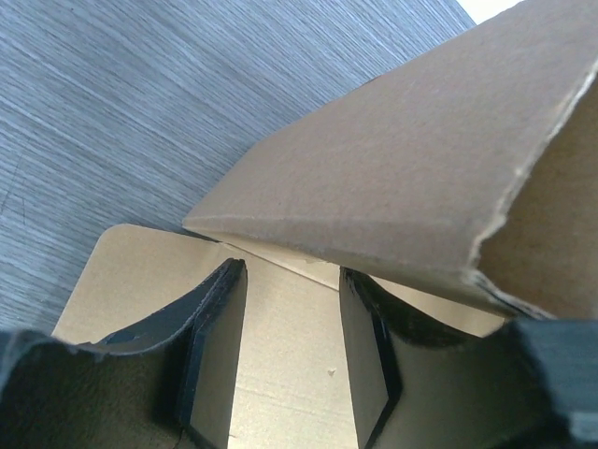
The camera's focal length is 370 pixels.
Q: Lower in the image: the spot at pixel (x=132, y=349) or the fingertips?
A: The spot at pixel (x=132, y=349).
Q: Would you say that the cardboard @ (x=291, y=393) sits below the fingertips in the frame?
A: Yes.
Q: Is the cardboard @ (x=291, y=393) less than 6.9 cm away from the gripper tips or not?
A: No.
